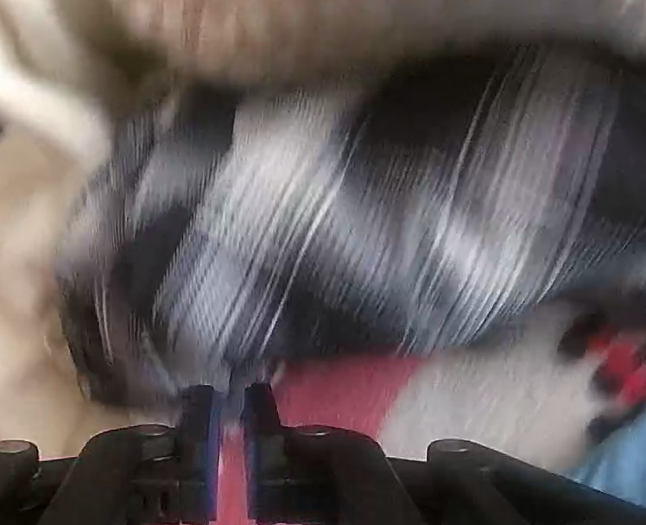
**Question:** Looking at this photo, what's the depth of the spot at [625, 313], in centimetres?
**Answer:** 16.8 cm

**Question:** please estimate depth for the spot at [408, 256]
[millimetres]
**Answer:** 132 mm

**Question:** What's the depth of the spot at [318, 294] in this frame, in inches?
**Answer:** 5.3 in

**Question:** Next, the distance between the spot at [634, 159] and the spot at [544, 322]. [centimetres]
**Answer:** 7.3 cm

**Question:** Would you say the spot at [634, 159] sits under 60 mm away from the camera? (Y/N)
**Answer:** N

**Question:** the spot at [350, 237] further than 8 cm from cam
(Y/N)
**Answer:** Y

